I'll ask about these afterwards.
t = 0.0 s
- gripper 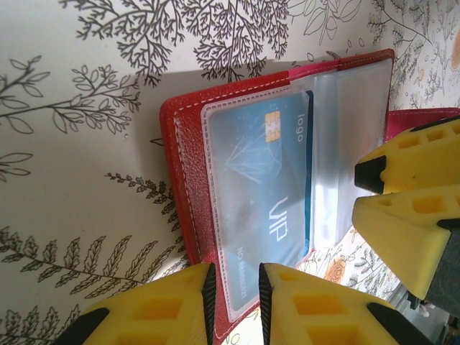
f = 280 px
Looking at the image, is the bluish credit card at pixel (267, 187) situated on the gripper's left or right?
right
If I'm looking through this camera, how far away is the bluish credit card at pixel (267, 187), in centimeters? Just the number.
11.2
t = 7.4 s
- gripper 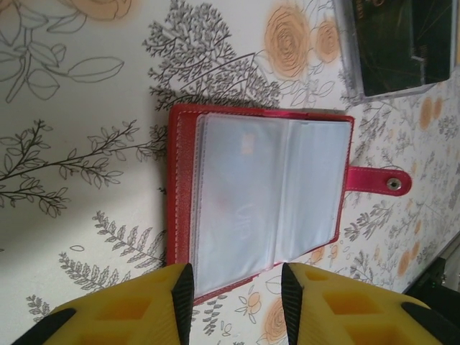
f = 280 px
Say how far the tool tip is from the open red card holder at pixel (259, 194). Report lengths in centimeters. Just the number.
7.0
